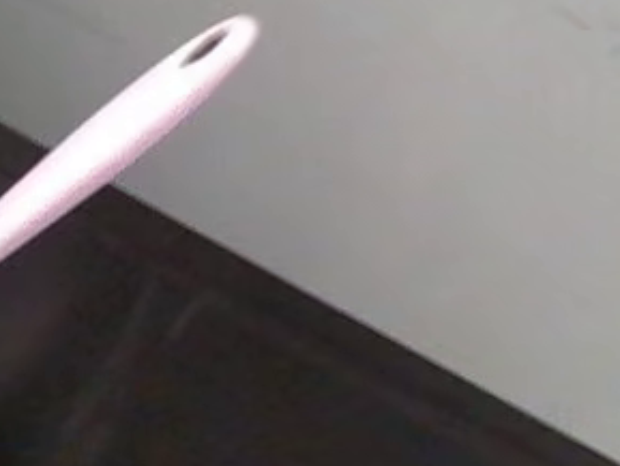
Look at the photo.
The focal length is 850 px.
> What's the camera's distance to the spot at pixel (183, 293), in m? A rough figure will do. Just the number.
0.41
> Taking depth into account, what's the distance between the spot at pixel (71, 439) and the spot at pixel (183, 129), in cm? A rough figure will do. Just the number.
48
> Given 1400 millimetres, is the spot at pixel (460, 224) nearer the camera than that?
Yes.
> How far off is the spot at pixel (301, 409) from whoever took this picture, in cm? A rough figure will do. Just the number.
39
